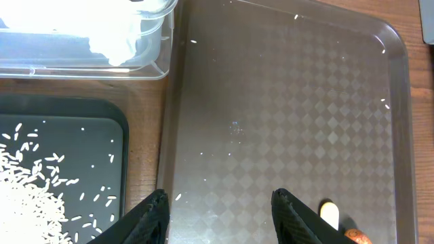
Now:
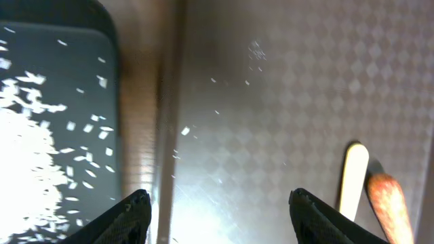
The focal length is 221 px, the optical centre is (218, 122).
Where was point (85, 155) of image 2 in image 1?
[91, 222]
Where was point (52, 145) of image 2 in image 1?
[63, 213]
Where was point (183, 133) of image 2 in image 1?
[176, 199]
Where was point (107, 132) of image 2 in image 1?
[111, 200]
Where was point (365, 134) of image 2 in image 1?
[334, 192]
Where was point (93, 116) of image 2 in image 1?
[101, 188]
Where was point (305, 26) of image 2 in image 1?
[274, 106]
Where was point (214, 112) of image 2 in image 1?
[202, 179]
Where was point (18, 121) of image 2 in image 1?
[38, 194]
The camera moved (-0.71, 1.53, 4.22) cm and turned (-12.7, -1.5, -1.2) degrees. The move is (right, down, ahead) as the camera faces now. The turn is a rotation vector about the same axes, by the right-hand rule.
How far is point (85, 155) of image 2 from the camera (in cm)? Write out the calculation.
Same point in image 1: (91, 222)
Lens distortion: small
Without the rotation = (91, 222) rotated by (12.7, 1.5, 1.2) degrees = (105, 164)
Disparity in x = 105 - 85 = 20 px
Pixels from centre = 105 - 218 = -113 px
Depth = (focal length · move right - pixels from centre · move ahead) / disparity = (221 · (-0.71) - (-113) · 4.22) / 20 = (-156.91 - (-476.86)) / 20 = 319.95 / 20 = 16.0 cm
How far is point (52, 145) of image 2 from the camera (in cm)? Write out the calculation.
Same point in image 1: (63, 213)
Lens distortion: small
Without the rotation = (63, 213) rotated by (12.7, 1.5, 1.2) degrees = (79, 156)
Disparity in x = 79 - 52 = 27 px
Pixels from centre = 79 - 218 = -139 px
Depth = (focal length · move right - pixels from centre · move ahead) / disparity = (221 · (-0.71) - (-139) · 4.22) / 27 = (-156.91 - (-586.58)) / 27 = 429.67 / 27 = 15.9 cm
